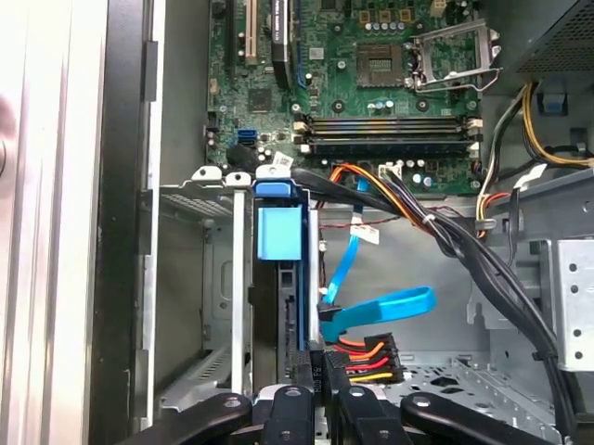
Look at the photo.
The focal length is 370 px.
Query: Q: distance between the spot at (39, 229) and the disk at (278, 278)?
Result: 0.296 m.
Query: Distance between the drive cage at (209, 278) and the spot at (113, 425) please
Result: 0.179 m.
Query: depth from camera for the disk at (278, 278)
Result: 0.187 m.
Query: depth from camera for the spot at (316, 119)
Result: 0.323 m.
Query: How far does the camera sit from the drive cage at (209, 278)?
Result: 0.338 m.
